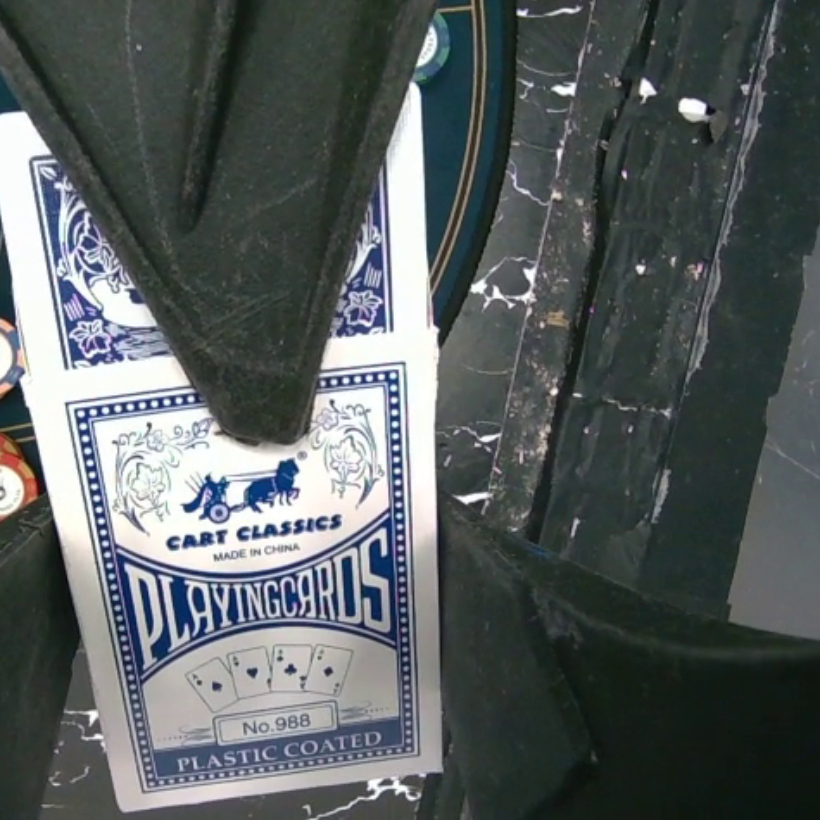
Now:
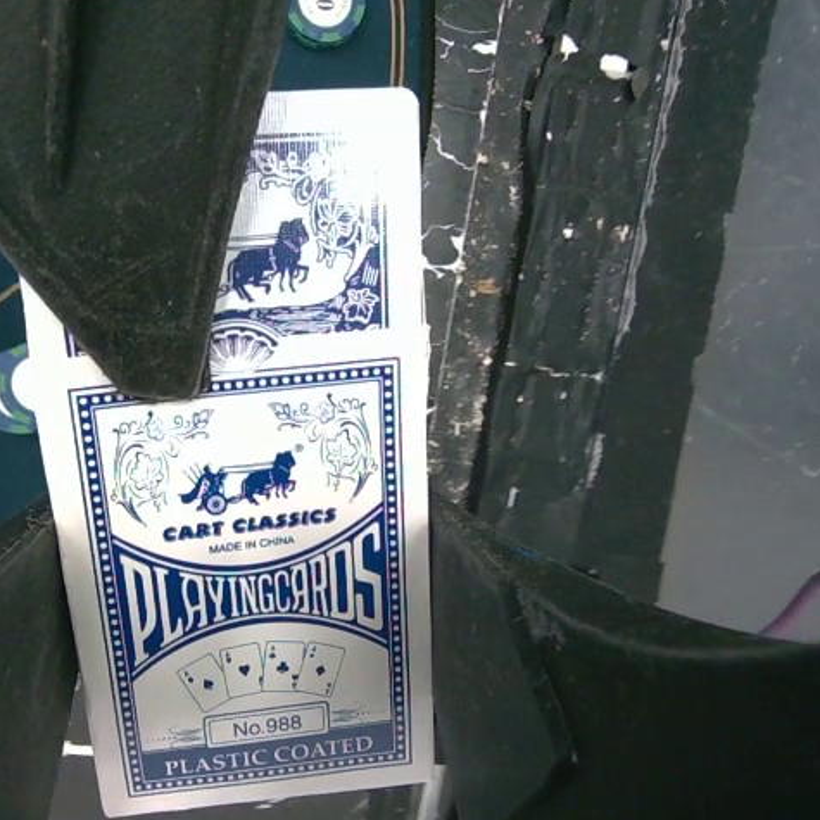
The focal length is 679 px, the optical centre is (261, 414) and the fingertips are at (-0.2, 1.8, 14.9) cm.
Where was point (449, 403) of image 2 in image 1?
[514, 430]
